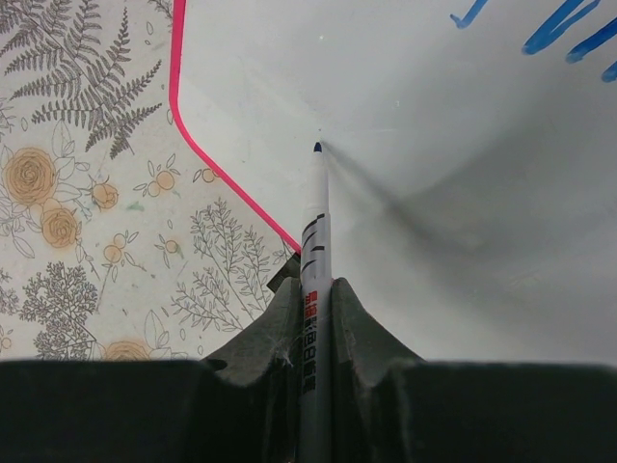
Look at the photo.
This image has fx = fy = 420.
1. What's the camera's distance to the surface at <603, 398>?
1.2 in.
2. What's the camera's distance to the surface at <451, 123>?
5.2 in.
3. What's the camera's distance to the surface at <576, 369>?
1.3 in.
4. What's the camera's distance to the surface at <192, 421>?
1.2 in.
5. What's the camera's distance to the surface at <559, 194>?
4.8 in.
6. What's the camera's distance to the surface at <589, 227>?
4.9 in.
